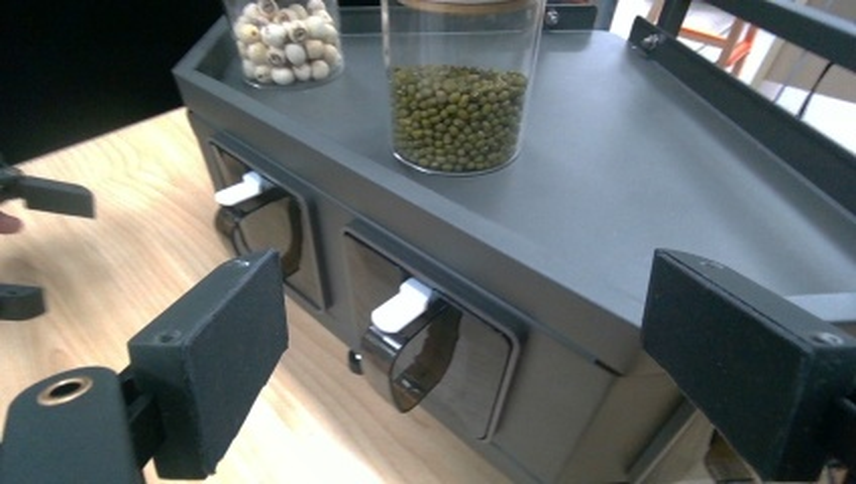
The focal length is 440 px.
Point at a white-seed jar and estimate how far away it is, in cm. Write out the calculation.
Pixel: (283, 29)
Opposite edges: (235, 43), (340, 43)
Size in pixels = 340 - 235 = 105 px
Actual size ≈ 6.0 cm
Distance = focal length × actual size / size in pixels = 440 × 6.0 / 105 = 25.1 cm
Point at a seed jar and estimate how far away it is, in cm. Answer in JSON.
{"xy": [461, 43], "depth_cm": 16.2}
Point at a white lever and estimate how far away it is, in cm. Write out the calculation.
Pixel: (394, 315)
Opposite edges: (380, 329), (424, 285)
Size in pixels = √((424 - 380)² + (329 - 285)²) = 62 px
Actual size ≈ 2.3 cm
Distance = focal length × actual size / size in pixels = 440 × 2.3 / 62 = 16.3 cm
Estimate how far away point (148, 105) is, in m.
0.59
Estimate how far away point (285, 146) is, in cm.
19.0
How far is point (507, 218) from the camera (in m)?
0.18
